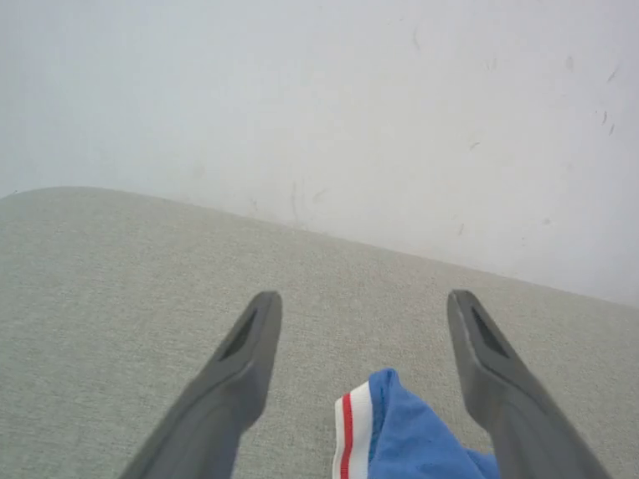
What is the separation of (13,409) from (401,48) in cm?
49.9

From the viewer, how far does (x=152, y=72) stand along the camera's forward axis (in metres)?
0.567

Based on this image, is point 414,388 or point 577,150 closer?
point 414,388

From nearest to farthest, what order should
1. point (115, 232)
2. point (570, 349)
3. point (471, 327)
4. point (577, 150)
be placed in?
point (471, 327)
point (570, 349)
point (115, 232)
point (577, 150)

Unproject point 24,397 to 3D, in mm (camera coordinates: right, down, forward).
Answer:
(-161, 87, 245)

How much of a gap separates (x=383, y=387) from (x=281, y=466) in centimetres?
6.8

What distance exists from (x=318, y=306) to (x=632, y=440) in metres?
0.254

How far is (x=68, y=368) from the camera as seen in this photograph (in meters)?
0.265

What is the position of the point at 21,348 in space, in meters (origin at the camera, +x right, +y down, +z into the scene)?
(-0.182, 0.067, 0.275)

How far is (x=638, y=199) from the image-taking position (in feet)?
1.809

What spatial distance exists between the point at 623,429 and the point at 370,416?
0.673ft

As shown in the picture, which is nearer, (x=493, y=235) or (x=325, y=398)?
(x=325, y=398)

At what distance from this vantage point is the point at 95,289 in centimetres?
33.8

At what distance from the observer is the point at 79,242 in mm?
400

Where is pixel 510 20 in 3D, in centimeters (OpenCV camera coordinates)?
(22.9, -26.6, 47.2)

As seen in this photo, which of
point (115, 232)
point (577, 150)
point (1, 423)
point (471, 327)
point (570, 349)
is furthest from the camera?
point (577, 150)

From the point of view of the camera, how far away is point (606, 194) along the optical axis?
55.5cm

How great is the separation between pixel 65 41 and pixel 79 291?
1.295ft

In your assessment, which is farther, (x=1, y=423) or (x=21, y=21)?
(x=21, y=21)

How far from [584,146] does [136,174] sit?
2.105 ft

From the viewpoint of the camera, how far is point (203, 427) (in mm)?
68

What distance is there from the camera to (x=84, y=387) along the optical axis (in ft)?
0.833

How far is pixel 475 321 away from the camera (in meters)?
0.088
